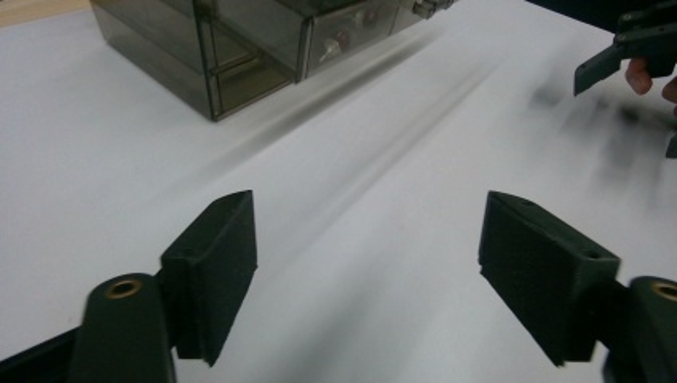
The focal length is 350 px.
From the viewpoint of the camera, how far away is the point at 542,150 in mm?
268

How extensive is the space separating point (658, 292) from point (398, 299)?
12.1 centimetres

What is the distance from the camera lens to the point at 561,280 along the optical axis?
0.069 metres

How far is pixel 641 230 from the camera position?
0.227 m

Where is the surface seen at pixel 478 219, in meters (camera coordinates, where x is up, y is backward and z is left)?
(-0.018, -0.214, -0.088)

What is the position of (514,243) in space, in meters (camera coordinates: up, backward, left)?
(-0.013, -0.083, -0.043)

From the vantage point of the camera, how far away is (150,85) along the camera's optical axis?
0.822 feet

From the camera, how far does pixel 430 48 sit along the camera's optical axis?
0.349 m

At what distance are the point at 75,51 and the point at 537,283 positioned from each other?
1.093ft

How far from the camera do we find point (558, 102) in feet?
1.036

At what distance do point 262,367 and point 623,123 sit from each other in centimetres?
36.0

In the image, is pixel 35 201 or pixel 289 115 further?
pixel 289 115

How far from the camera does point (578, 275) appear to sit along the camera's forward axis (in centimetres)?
6.5

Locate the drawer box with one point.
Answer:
(240, 48)

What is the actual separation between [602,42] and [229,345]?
529mm

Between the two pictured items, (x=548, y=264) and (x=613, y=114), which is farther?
(x=613, y=114)

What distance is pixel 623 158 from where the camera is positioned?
275 mm

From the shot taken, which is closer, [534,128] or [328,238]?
[328,238]
